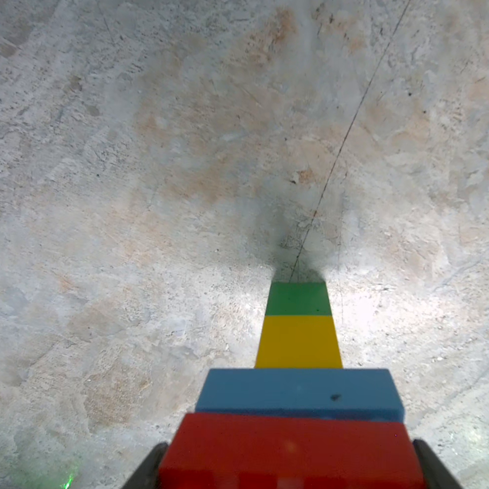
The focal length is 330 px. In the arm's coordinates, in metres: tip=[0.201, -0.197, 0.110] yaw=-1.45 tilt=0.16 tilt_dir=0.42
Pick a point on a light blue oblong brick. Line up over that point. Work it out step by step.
Light blue oblong brick: pixel (340, 394)
Spot straight below the gripper: (290, 454)
Offset right in the image ≈ 0.015 m
Offset up in the image ≈ 0.010 m
Image right, in the arm's axes = (cos(yaw), sin(yaw)) = (cos(-1.45), sin(-1.45)) = (0.121, -0.993)
Image up, in the arm's axes = (-sin(yaw), cos(yaw)) = (0.993, 0.121)
Move = offset right × image right + offset up × image up = 0.015 × (0.121, -0.993) + 0.010 × (0.993, 0.121) = (0.012, -0.014) m
Target = tip + move = (0.201, -0.197) + (0.012, -0.014) = (0.213, -0.211) m
Length of the move = √(0.012² + (-0.014)²) = 0.018 m
Lined up to begin with (within 0.02 m)? 0.018 < 0.02, so yes
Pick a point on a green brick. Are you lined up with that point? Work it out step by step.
Green brick: pixel (294, 297)
Spot straight below the gripper: (290, 454)
Offset right in the image ≈ -0.002 m
Offset up in the image ≈ 0.009 m
Image right, in the arm's axes = (cos(yaw), sin(yaw)) = (cos(-1.45), sin(-1.45)) = (0.121, -0.993)
Image up, in the arm's axes = (-sin(yaw), cos(yaw)) = (0.993, 0.121)
Move = offset right × image right + offset up × image up = -0.002 × (0.121, -0.993) + 0.009 × (0.993, 0.121) = (0.009, 0.003) m
Target = tip + move = (0.201, -0.197) + (0.009, 0.003) = (0.210, -0.194) m
Length of the move = √(0.009² + 0.003²) = 0.009 m
Lined up (within 0.02 m)? 0.009 < 0.02, so yes
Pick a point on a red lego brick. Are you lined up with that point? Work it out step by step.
Red lego brick: pixel (271, 485)
Spot straight below the gripper: (290, 454)
Offset right in the image ≈ -0.003 m
Offset up in the image ≈ 0.007 m, ignoring height (the point only appears below the landing spot because of the viewpoint)
Image right, in the arm's axes = (cos(yaw), sin(yaw)) = (cos(-1.45), sin(-1.45)) = (0.121, -0.993)
Image up, in the arm's axes = (-sin(yaw), cos(yaw)) = (0.993, 0.121)
Move = offset right × image right + offset up × image up = -0.003 × (0.121, -0.993) + 0.007 × (0.993, 0.121) = (0.007, 0.004) m
Target = tip + move = (0.201, -0.197) + (0.007, 0.004) = (0.208, -0.193) m
Length of the move = √(0.007² + 0.004²) = 0.008 m
Lined up (within 0.02 m)? 0.008 < 0.02, so yes
